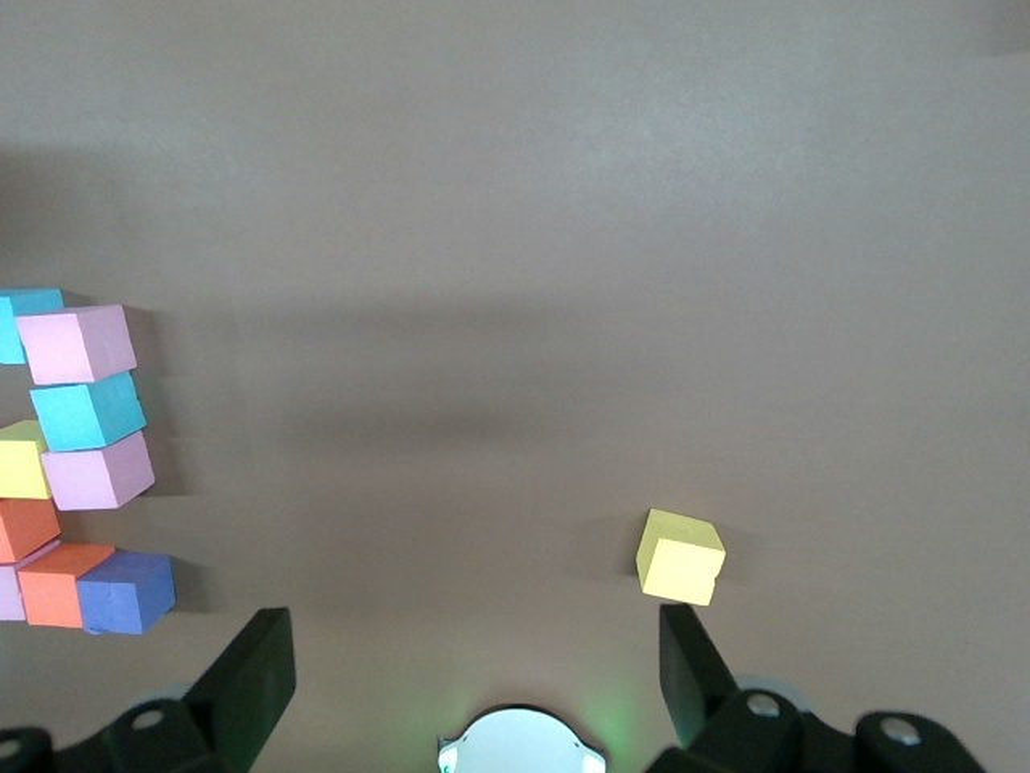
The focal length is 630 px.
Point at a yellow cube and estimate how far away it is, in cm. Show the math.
Position in the image: (681, 554)
Edges: (638, 548), (720, 568)
Size in pixels = √((720 - 638)² + (568 - 548)²) = 84 px
True size ≈ 7.7 cm
Depth = focal length · true size / size in pixels = 630 · 7.7 / 84 = 57.8 cm
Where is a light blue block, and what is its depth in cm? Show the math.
Position in the image: (84, 417)
Edges: (84, 384), (95, 448)
Size in pixels = √((95 - 84)² + (448 - 384)²) = 65 px
True size ≈ 6.1 cm
Depth = focal length · true size / size in pixels = 630 · 6.1 / 65 = 59.1 cm
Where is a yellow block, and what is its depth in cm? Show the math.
Position in the image: (23, 482)
Edges: (25, 421), (25, 498)
Size in pixels = 498 - 421 = 77 px
True size ≈ 7.9 cm
Depth = focal length · true size / size in pixels = 630 · 7.9 / 77 = 64.6 cm
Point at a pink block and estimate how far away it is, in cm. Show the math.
Position in the image: (81, 345)
Edges: (70, 308), (83, 382)
Size in pixels = √((83 - 70)² + (382 - 308)²) = 75 px
True size ≈ 6.7 cm
Depth = focal length · true size / size in pixels = 630 · 6.7 / 75 = 56.3 cm
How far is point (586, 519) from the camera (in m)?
0.621
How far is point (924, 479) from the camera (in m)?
0.581
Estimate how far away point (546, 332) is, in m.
0.572
